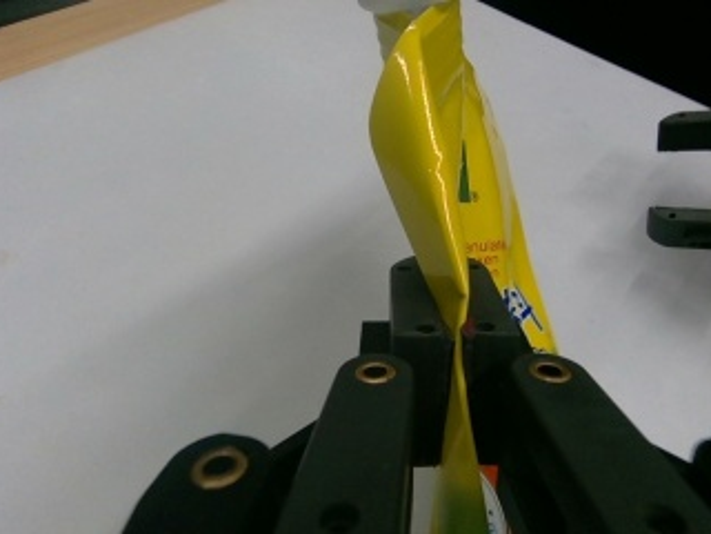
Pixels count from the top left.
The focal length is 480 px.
Tell me the distance from the viewpoint to the pouch @ column 438, row 190. Use millimetres.

86

please estimate depth for point column 343, row 412
Use millimetres.

64

At what distance from the camera does point column 72, row 38 appear? Use millimetres.

354

Depth to point column 254, row 223, please. Use millimetres.

250

